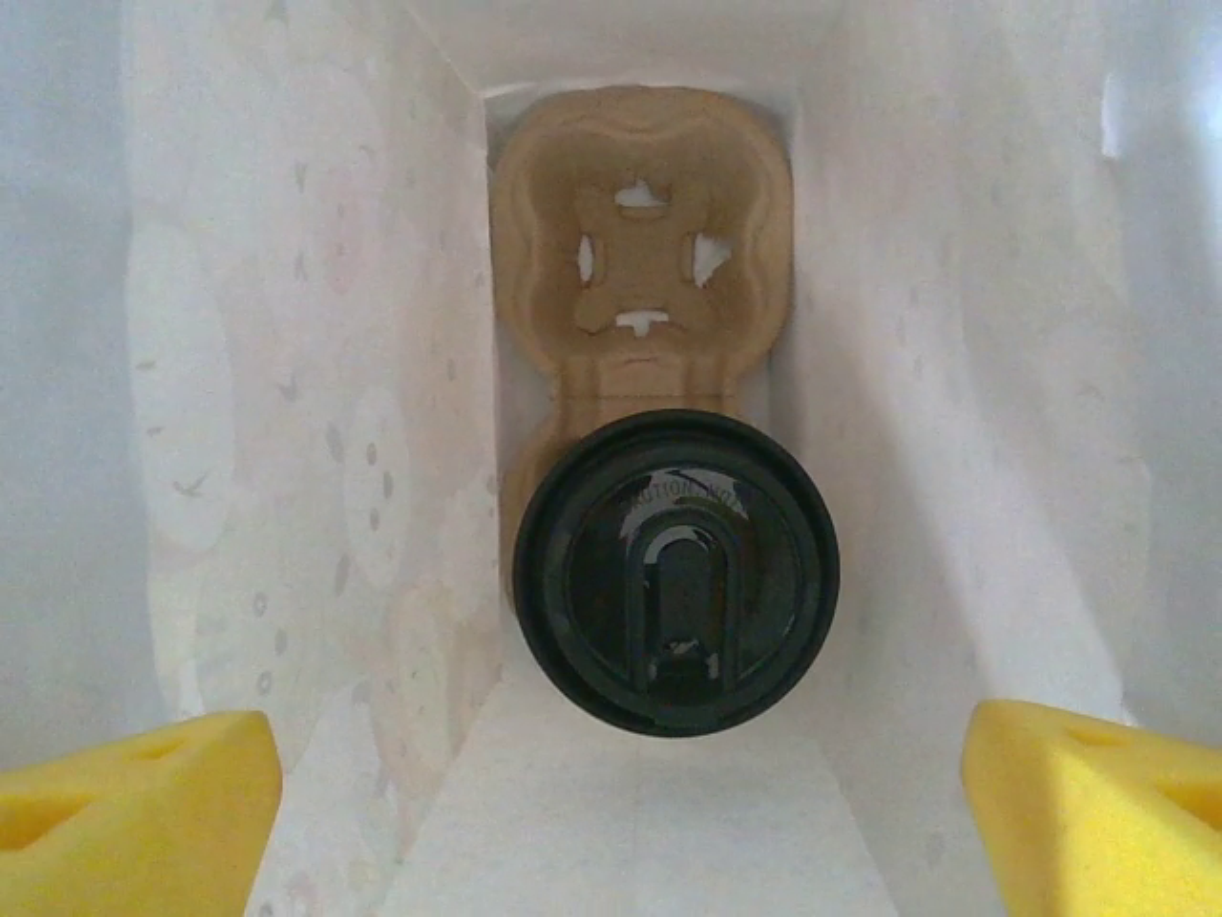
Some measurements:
Prompt: A rope from the camera is just long enough to reach the round black plastic lid. Would it reach the tan moulded-pulp cup carrier too?
Response: No.

Prompt: If I tell someone to run a cable straight from the camera to one object, which needs less cable, the tan moulded-pulp cup carrier or the round black plastic lid?
Response: The round black plastic lid.

Prompt: Would the tall white paper bag near 289,478 be on the left or right hand side of a person looking over the camera's shoulder?
Response: Left.

